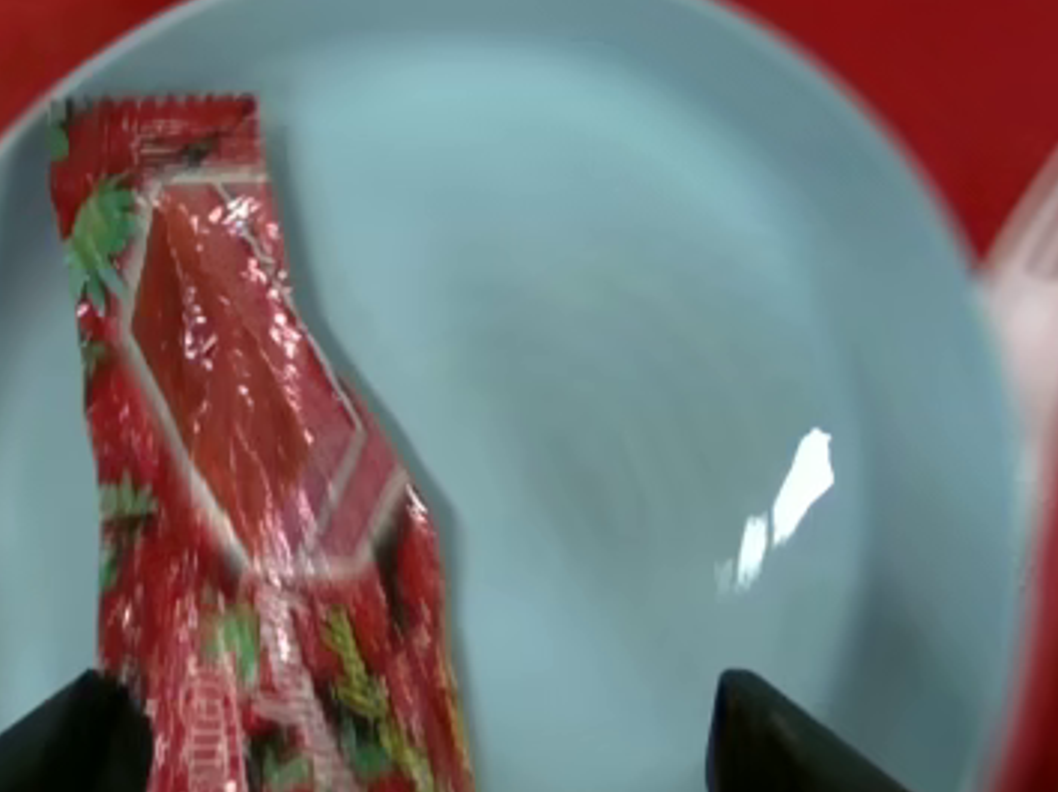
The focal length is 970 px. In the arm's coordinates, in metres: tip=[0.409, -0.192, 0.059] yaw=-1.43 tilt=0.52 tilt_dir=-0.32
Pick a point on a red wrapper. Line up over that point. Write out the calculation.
Red wrapper: at (270, 641)
Spot straight below the gripper: (345, 615)
Offset right in the image ≈ -0.011 m
Offset up in the image ≈ -0.004 m
Image right, in the arm's axes = (cos(yaw), sin(yaw)) = (cos(-1.43), sin(-1.43)) = (0.140, -0.990)
Image up, in the arm's axes = (-sin(yaw), cos(yaw)) = (0.990, 0.140)
Move = offset right * image right + offset up * image up = -0.011 * (0.140, -0.990) + (-0.004) * (0.990, 0.140) = (-0.005, 0.010) m
New position = tip + move = (0.409, -0.192) + (-0.005, 0.010) = (0.404, -0.182) m
Length of the move = sqrt((-0.005)^2 + 0.010^2) = 0.011 m
Lined up before the move (within 0.02 m)? 0.011 < 0.02, so yes
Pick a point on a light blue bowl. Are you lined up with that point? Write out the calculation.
Light blue bowl: at (638, 288)
Spot straight below the gripper: (345, 615)
Offset right in the image ≈ 0.053 m
Offset up in the image ≈ 0.050 m
Image right, in the arm's axes = (cos(yaw), sin(yaw)) = (cos(-1.43), sin(-1.43)) = (0.140, -0.990)
Image up, in the arm's axes = (-sin(yaw), cos(yaw)) = (0.990, 0.140)
Move = offset right * image right + offset up * image up = 0.053 * (0.140, -0.990) + 0.050 * (0.990, 0.140) = (0.057, -0.045) m
New position = tip + move = (0.409, -0.192) + (0.057, -0.045) = (0.466, -0.237) m
Length of the move = sqrt(0.057^2 + (-0.045)^2) = 0.073 m
Lined up (within 0.02 m)? 0.073 >= 0.02, so no
